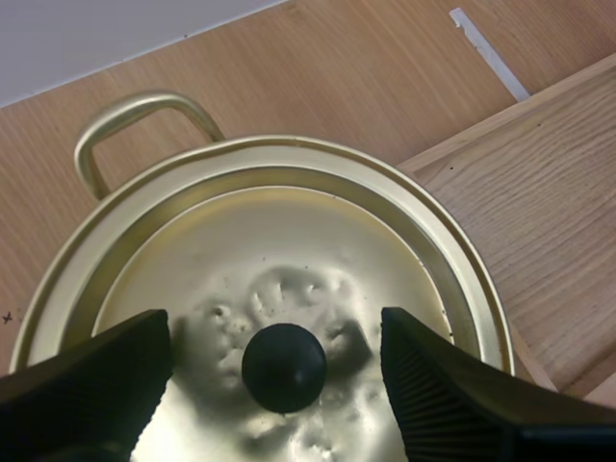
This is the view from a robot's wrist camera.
Tell me how wide the lid knob @ (284, 366) is. Measure in mm. No need to be exact. Answer: 25 mm
Estimate how far from the lens the lid knob @ (284, 366) is. Measure in mm. No need to be exact. Answer: 104 mm
